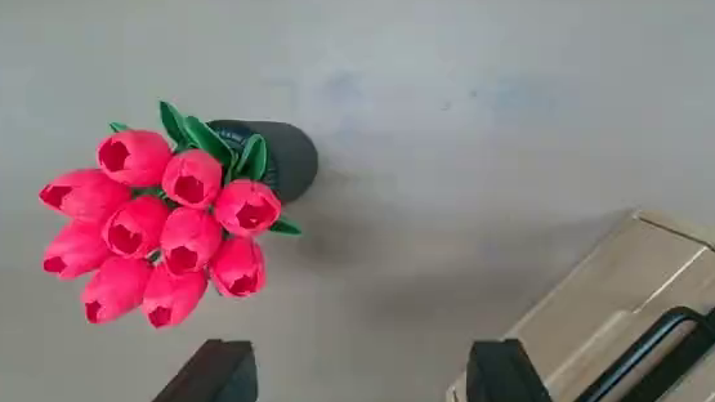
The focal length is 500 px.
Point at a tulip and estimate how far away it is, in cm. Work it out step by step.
Location: (134, 156)
Opposite edges: (133, 130), (133, 184)
Size in pixels = 184 - 130 = 54 px
Actual size ≈ 3.0 cm
Depth = focal length × actual size / size in pixels = 500 × 3.0 / 54 = 27.8 cm
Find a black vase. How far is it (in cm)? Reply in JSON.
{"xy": [293, 153], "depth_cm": 48.3}
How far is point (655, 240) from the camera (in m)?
0.520
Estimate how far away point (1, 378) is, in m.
0.653
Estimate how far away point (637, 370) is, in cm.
39.4
